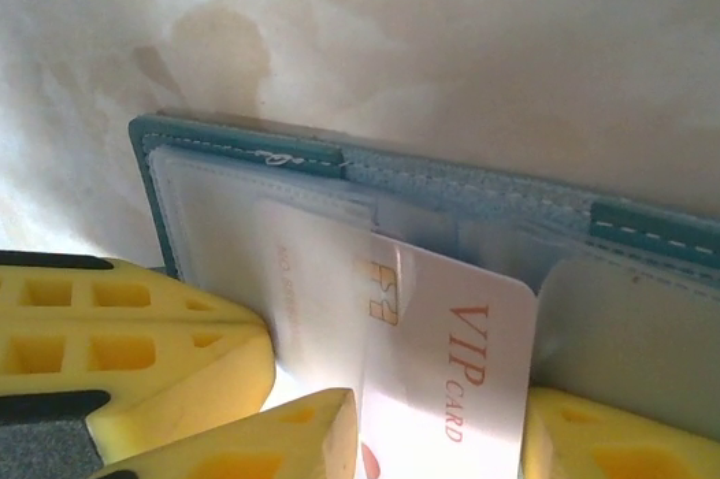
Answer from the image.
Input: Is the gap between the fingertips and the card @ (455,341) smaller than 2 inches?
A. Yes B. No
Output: A. Yes
